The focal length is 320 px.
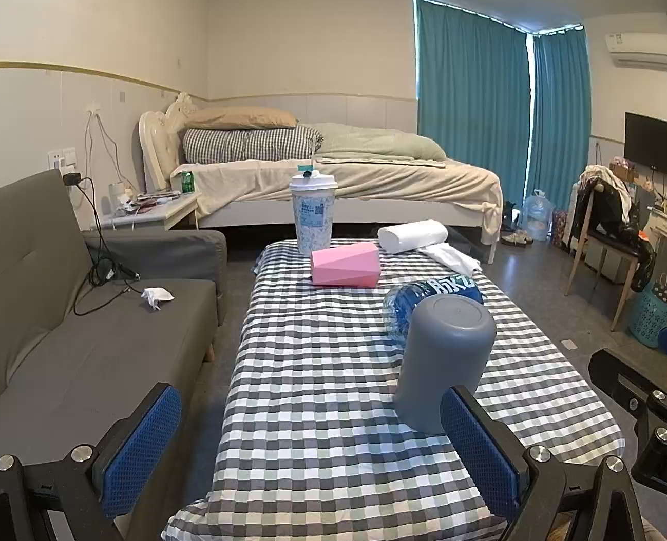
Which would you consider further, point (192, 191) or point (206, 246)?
point (192, 191)

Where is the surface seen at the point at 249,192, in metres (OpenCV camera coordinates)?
(-0.449, -0.434, 1.644)

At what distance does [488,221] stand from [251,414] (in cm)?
191.2

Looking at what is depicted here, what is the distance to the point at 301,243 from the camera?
585 mm

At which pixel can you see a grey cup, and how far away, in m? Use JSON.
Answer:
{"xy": [442, 361], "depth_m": 0.204}

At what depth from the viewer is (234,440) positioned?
215mm

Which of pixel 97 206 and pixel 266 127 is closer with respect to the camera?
pixel 97 206

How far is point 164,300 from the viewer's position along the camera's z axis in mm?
798

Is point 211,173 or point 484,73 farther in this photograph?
point 484,73

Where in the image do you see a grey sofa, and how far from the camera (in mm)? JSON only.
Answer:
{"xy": [39, 315], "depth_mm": 578}

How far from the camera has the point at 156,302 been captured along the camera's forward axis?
2.485ft

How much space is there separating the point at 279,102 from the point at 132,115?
179.7cm

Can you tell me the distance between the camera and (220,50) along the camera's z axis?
2.503 meters

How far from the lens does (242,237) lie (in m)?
2.003

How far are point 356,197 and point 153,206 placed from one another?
103.6 centimetres

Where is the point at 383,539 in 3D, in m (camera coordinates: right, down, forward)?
(0.036, 0.169, 0.144)

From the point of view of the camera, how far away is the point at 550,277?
1.815 metres

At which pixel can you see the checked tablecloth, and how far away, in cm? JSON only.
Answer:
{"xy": [321, 407], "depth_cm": 25.3}

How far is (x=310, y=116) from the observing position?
2915 millimetres

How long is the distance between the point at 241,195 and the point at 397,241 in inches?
50.25
